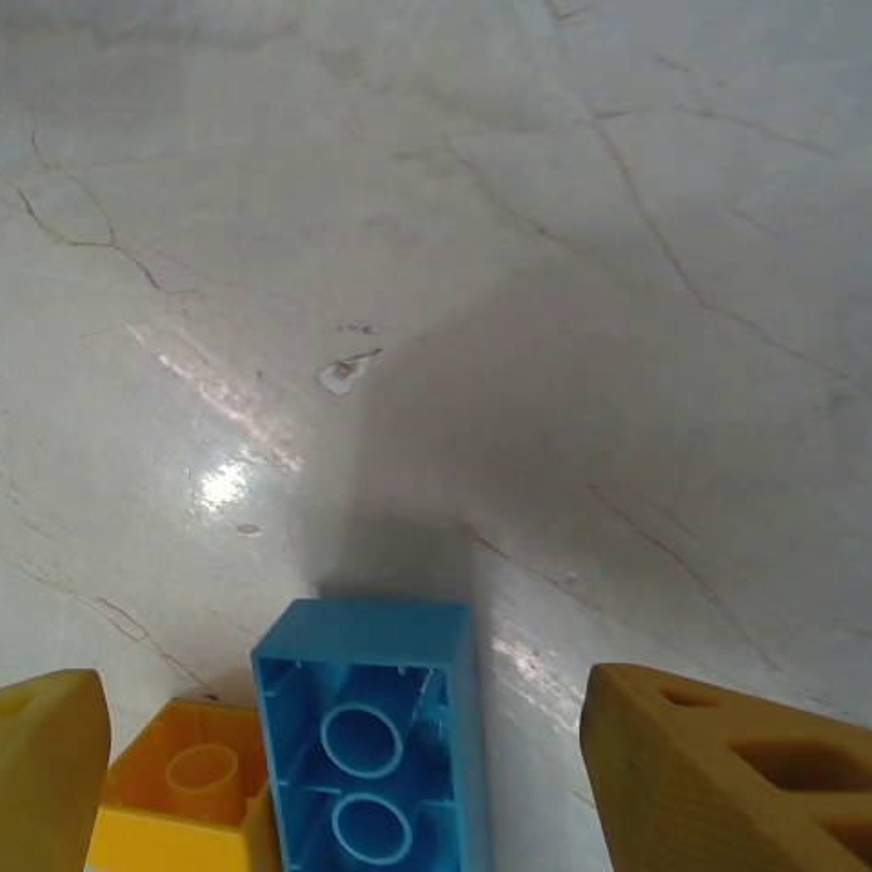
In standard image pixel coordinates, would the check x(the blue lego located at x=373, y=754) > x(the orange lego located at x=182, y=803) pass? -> yes
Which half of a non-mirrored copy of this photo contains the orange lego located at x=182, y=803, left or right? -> left
